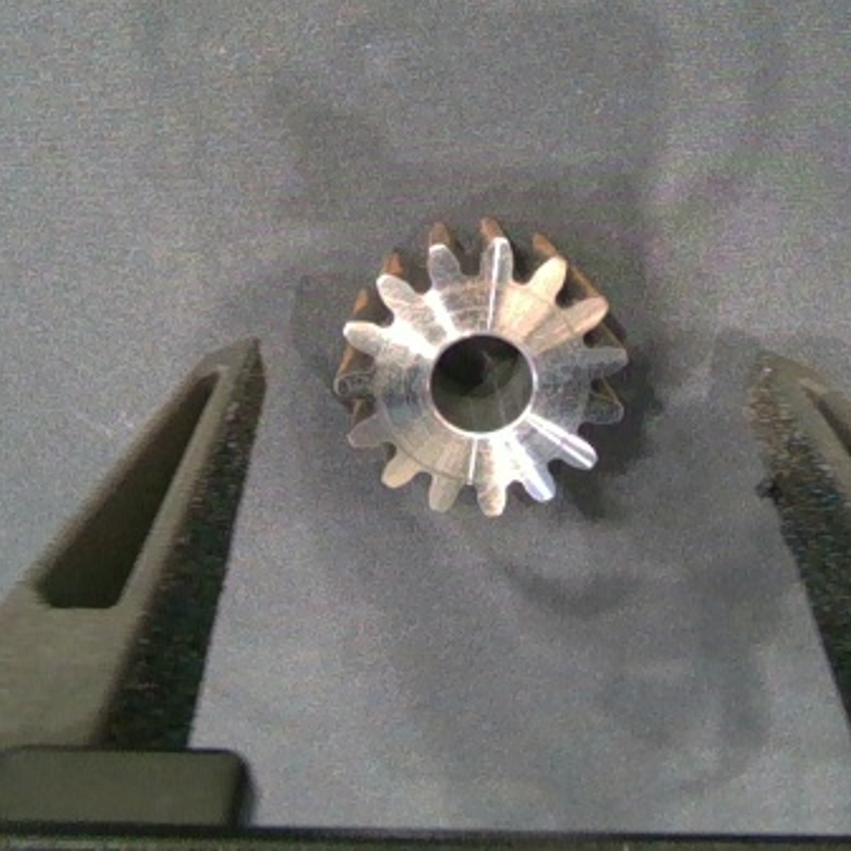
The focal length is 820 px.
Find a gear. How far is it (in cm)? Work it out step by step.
Position in the image: (506, 329)
Endpoints: (384, 468), (579, 274)
Apparent size = sqrt((579 - 384)**2 + (468 - 274)**2) = 275 px
True size ~ 4.2 cm
Depth = focal length * true size / apparent size = 820 * 4.2 / 275 = 12.5 cm
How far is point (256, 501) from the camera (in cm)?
15.5
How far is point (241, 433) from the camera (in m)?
0.112
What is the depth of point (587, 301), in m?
0.121
